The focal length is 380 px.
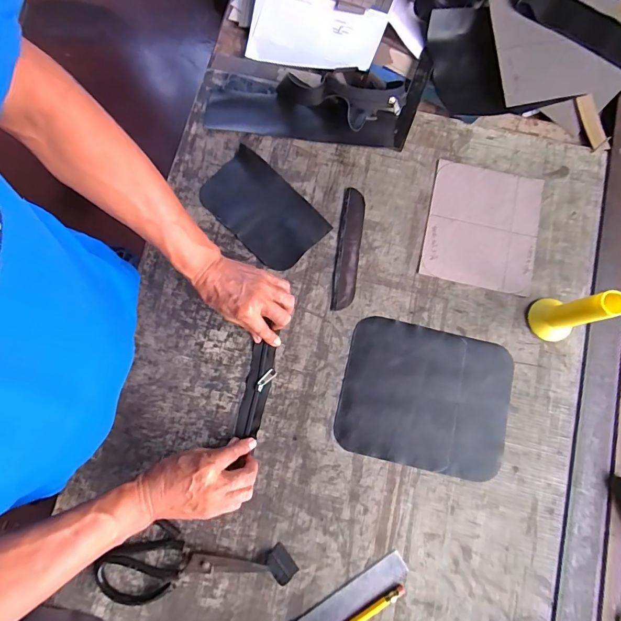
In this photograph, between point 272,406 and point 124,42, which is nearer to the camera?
point 272,406

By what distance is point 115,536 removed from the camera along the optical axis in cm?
38.8

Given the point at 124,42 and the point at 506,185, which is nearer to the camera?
the point at 506,185

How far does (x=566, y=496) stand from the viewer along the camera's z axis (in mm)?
505

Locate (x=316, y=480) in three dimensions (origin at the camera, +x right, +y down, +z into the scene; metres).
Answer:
(0.008, 0.228, 0.506)

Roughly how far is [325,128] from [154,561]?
0.662 m

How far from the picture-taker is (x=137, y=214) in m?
0.404

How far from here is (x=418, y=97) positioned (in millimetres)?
622

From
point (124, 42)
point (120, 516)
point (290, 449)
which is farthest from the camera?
point (124, 42)

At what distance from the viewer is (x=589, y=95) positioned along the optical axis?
2.046 ft

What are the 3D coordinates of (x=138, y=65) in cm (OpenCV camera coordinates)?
(-86.1, -122.5, 188.5)

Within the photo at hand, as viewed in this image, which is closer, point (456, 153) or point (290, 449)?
point (290, 449)

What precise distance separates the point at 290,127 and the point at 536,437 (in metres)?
0.589

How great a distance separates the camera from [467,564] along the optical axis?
1.610 ft

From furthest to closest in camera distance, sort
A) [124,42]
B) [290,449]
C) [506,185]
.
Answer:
1. [124,42]
2. [506,185]
3. [290,449]

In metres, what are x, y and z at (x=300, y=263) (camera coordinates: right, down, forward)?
(-0.014, -0.070, 0.559)

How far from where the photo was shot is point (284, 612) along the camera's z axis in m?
0.477

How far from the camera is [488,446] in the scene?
51.3 centimetres

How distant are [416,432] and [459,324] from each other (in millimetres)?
165

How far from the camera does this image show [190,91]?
6.314 ft

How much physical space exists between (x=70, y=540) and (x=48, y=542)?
0.060 ft

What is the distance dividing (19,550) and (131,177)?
0.356m

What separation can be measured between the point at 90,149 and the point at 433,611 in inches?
25.87
